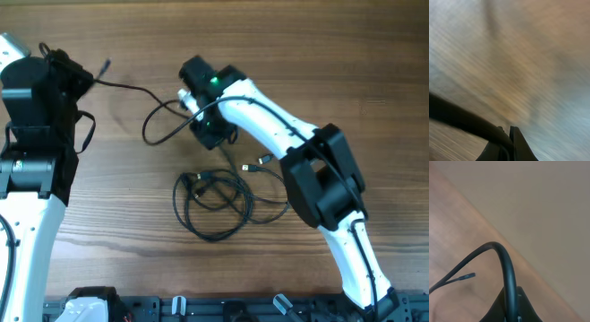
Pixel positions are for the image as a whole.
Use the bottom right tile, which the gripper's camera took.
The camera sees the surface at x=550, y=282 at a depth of 0.595 m.
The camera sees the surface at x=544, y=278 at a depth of 0.601 m.
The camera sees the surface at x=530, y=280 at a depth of 0.554 m.
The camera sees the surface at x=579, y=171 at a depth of 0.352 m.
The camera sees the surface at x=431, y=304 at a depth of 0.331 m.
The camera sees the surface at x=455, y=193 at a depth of 0.532 m.
